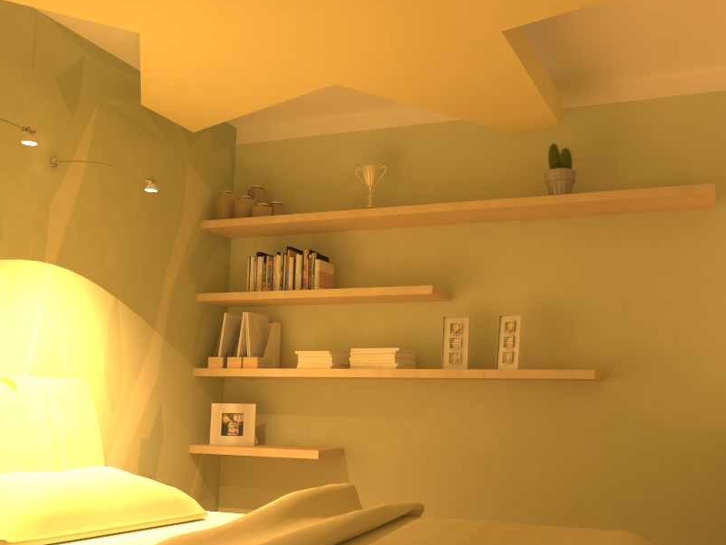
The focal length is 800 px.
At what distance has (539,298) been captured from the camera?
3.91 m

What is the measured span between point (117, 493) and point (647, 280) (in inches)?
98.1

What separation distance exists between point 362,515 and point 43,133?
2117mm

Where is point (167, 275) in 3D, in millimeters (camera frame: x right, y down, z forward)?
(-992, 17, 4109)

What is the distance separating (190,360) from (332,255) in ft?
3.07

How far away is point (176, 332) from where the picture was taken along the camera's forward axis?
4.16m

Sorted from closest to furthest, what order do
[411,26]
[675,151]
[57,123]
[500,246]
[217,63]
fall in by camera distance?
[411,26], [217,63], [57,123], [675,151], [500,246]

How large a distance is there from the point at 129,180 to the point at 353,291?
119 cm

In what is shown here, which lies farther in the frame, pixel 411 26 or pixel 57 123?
pixel 57 123

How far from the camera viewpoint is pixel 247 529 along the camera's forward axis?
236cm

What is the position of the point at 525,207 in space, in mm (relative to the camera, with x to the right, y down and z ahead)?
(763, -307, 3730)

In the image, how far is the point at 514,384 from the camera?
12.8 feet

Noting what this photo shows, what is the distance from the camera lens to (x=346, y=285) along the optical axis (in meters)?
4.33

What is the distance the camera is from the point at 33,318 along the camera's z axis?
330cm

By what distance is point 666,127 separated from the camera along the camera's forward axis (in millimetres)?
3794

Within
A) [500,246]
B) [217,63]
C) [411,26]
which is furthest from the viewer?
[500,246]

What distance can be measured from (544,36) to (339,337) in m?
1.85

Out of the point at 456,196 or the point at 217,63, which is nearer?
the point at 217,63

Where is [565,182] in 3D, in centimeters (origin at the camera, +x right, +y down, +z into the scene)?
(95, -42, 371)

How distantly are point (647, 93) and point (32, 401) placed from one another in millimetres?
3080

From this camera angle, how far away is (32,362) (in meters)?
3.28

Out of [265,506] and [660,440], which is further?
[660,440]

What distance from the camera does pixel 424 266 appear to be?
4.18 meters
